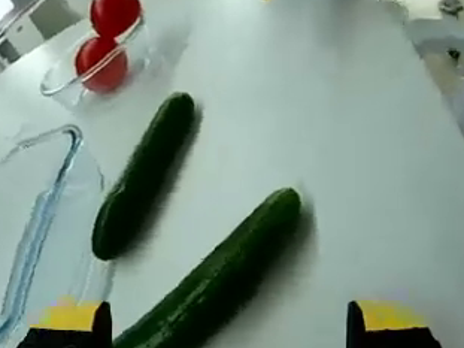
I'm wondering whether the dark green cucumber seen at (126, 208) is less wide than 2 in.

yes

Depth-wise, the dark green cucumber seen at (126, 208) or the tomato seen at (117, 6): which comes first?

Between the dark green cucumber seen at (126, 208) and the tomato seen at (117, 6), the one closer to the camera is the dark green cucumber.

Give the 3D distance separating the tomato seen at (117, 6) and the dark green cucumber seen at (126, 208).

In the real scene, the tomato seen at (117, 6) and the dark green cucumber seen at (126, 208) are separated by 9.9 in, point to point.

